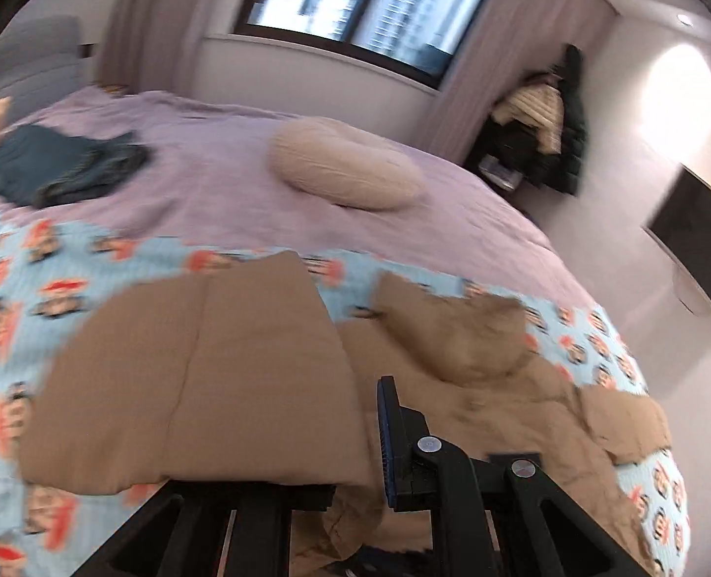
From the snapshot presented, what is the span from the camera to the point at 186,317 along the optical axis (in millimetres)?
118

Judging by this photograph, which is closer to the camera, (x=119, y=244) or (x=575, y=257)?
(x=119, y=244)

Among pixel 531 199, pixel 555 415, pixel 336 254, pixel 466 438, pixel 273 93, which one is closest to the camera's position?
pixel 466 438

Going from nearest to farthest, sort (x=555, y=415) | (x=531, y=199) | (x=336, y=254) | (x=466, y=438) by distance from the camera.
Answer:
(x=466, y=438)
(x=555, y=415)
(x=336, y=254)
(x=531, y=199)

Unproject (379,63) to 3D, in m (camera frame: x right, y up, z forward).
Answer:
(0.132, 1.313, 1.399)

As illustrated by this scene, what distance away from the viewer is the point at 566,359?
18.31 inches

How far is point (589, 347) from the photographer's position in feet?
1.676

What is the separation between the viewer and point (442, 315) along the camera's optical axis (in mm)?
331

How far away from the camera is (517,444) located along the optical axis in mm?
279

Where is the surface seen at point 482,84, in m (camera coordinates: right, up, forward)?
(0.712, 1.188, 1.337)

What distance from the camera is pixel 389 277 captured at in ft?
1.159

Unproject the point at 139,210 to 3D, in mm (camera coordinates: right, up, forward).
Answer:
(-348, 132, 387)

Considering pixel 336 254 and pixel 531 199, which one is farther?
pixel 531 199

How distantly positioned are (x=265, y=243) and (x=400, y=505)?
0.416 m

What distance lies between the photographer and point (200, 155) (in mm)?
602

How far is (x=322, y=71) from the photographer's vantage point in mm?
1360

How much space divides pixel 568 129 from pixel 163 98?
6.548 feet

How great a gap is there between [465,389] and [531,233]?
2.747ft

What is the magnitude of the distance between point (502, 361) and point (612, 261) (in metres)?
1.474

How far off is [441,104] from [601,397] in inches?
63.96

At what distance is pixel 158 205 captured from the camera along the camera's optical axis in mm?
415

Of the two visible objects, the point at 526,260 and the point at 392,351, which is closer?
the point at 392,351

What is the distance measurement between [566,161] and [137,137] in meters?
1.951
